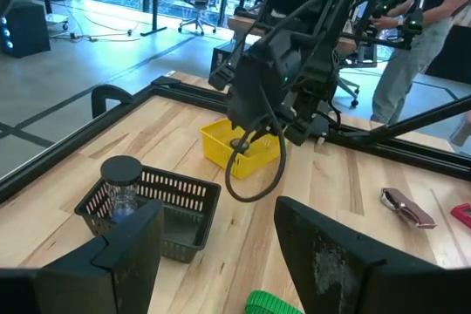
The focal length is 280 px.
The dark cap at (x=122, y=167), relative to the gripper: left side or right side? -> Left
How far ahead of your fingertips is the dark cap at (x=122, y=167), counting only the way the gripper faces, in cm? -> About 19.9 centimeters
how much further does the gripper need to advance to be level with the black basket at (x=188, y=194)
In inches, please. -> About 10.3 inches
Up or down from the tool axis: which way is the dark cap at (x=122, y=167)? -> Down
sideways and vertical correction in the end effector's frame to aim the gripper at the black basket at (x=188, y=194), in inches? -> 0.9 inches left; 5.0 inches down
